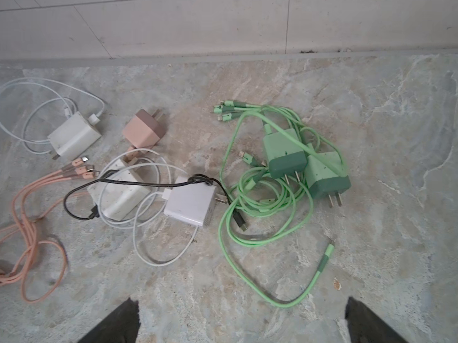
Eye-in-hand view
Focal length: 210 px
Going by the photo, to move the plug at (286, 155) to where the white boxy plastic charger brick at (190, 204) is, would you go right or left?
left

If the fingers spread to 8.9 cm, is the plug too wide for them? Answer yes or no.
no

